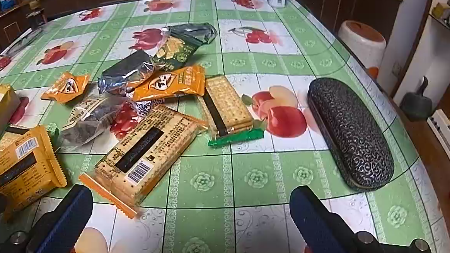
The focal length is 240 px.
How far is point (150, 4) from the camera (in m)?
0.557
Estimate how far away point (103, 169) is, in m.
0.208
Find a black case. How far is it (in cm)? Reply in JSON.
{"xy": [352, 133], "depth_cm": 19.0}
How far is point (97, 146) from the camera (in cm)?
25.6
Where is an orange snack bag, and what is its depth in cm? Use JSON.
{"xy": [186, 80], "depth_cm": 27.8}
